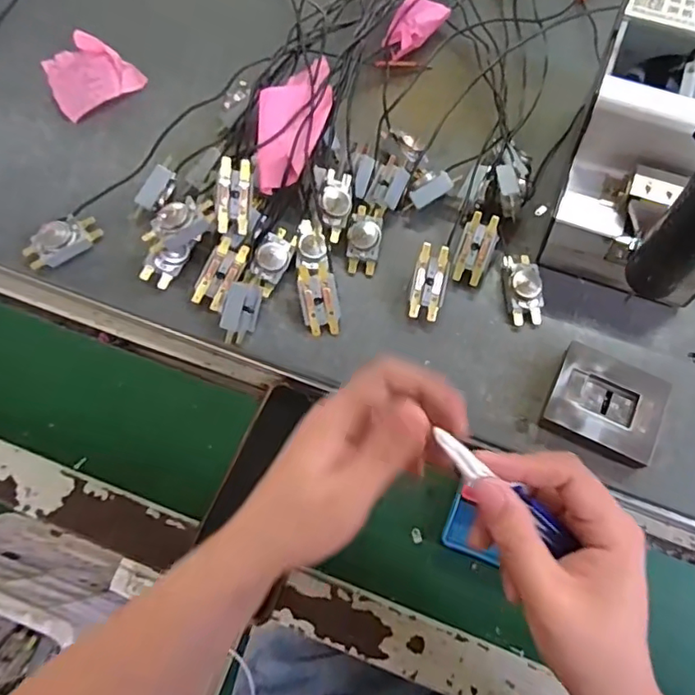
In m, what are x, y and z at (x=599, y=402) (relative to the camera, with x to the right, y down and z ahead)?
(0.190, 0.040, 0.408)

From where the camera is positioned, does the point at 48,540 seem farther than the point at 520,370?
Yes

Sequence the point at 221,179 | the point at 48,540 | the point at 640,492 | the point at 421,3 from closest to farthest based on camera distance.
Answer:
the point at 640,492, the point at 221,179, the point at 421,3, the point at 48,540

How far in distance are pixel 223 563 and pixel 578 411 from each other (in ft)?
0.825

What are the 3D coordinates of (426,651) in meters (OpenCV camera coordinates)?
(0.061, 0.214, 0.428)

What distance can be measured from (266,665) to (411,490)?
236 mm

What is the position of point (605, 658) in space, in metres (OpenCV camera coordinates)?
(0.117, 0.138, 0.256)

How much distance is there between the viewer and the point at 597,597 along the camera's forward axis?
25.6 cm

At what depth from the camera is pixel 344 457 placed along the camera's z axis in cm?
28.9

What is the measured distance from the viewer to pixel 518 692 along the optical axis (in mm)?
412

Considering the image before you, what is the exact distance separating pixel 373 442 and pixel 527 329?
219mm

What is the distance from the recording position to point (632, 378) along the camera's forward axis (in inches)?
15.80

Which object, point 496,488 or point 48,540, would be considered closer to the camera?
point 496,488

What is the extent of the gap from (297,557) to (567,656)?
132 mm

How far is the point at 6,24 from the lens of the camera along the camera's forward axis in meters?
0.598

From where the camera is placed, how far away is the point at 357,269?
0.478 meters

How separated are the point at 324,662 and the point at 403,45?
56.0 centimetres

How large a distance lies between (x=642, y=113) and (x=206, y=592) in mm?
383

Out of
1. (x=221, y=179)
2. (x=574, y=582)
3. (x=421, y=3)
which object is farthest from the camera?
(x=421, y=3)

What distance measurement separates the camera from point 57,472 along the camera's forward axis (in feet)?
1.633

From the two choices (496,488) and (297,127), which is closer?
(496,488)

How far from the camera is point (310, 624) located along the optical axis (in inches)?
17.60

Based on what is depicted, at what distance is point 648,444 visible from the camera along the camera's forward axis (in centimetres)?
38.8
